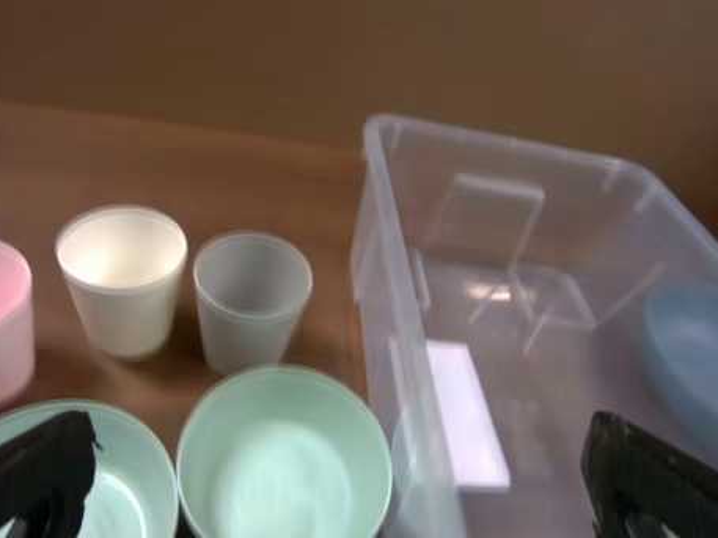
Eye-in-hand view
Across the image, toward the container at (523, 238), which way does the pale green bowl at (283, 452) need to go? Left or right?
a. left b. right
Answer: b. right
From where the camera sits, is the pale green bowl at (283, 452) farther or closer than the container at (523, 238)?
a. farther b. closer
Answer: b. closer
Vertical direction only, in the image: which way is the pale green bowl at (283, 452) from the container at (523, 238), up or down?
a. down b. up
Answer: a. down
